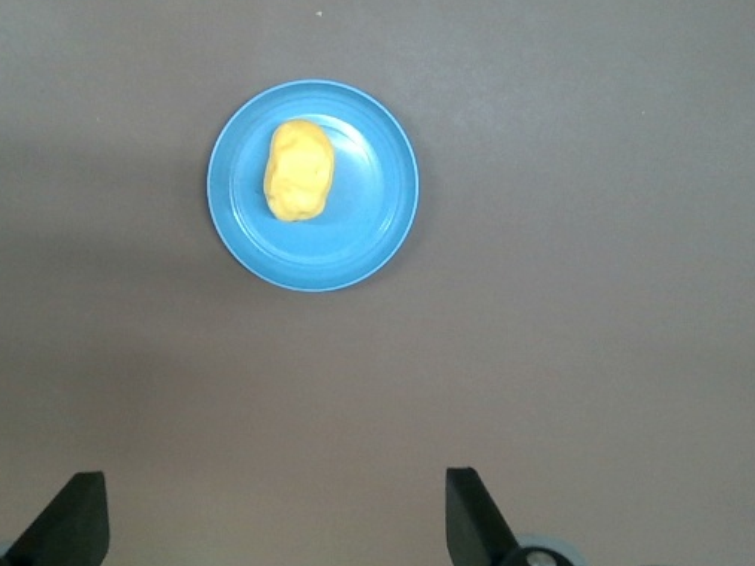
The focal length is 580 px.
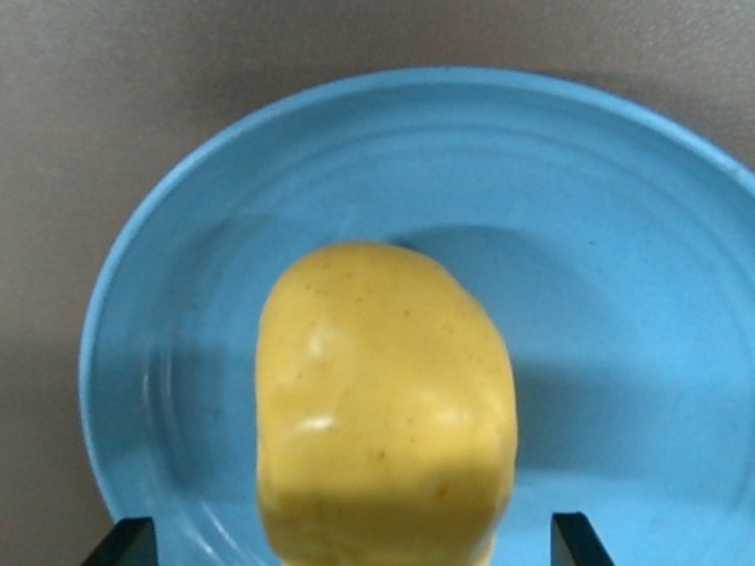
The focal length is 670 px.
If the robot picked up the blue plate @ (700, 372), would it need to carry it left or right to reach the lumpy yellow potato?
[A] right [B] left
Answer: [B] left
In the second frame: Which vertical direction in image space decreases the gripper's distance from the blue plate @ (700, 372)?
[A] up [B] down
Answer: [A] up
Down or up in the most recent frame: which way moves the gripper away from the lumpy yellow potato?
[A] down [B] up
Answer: [A] down
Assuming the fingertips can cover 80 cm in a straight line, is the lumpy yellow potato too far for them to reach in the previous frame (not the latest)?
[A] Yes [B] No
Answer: [B] No
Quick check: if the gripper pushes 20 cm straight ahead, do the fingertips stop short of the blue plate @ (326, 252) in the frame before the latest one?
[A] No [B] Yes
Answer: [B] Yes
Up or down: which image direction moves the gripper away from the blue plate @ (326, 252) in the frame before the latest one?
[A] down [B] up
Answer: [A] down
